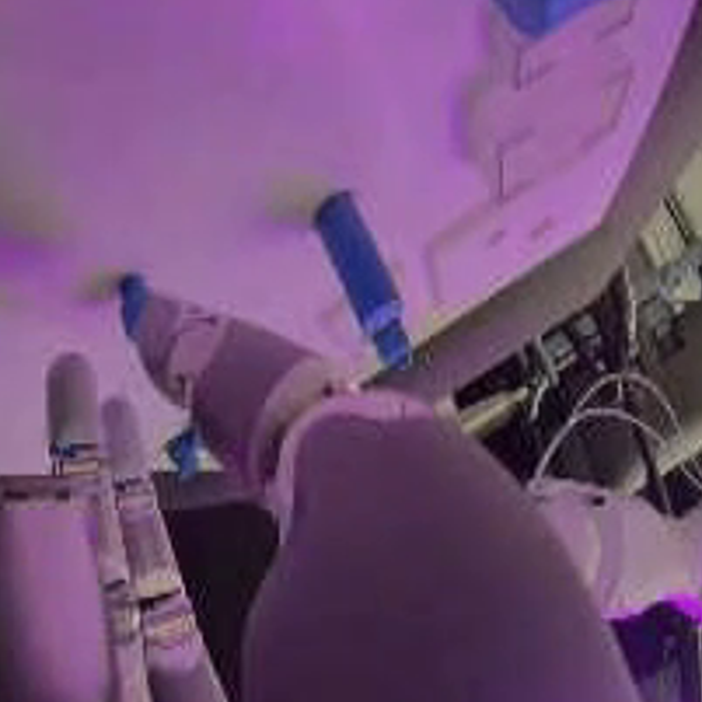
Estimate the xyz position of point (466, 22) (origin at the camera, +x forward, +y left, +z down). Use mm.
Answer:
(144, -39, -85)

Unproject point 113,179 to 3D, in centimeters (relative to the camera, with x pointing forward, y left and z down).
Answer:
(11.8, 6.2, -4.1)

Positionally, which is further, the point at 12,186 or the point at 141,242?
the point at 141,242

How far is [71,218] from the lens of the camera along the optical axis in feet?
0.386

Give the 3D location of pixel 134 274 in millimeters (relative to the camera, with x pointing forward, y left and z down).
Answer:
(152, 73, -24)

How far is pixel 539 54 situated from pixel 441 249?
12.4 cm

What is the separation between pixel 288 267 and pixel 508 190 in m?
0.101

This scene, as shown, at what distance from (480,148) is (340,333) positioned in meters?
0.126

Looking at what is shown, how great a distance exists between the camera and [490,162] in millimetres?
193

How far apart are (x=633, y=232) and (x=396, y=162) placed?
16.93 inches

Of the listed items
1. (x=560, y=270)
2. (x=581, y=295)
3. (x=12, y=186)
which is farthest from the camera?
(x=581, y=295)

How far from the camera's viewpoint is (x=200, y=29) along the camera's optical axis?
10.1 centimetres

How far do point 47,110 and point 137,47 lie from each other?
23 millimetres

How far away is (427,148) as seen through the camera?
18.9 centimetres

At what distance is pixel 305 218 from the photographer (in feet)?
0.610

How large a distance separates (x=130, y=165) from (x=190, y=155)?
0.018 meters

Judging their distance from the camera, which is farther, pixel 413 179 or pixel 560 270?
pixel 560 270

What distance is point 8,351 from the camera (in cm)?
13.6

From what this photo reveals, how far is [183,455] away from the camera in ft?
0.901

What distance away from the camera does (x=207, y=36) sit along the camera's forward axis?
10.4 cm

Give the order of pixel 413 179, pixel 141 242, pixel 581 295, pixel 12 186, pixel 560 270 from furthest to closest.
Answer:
pixel 581 295 > pixel 560 270 > pixel 413 179 > pixel 141 242 > pixel 12 186

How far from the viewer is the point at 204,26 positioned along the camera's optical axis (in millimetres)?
101

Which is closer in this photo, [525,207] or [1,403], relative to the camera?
[1,403]
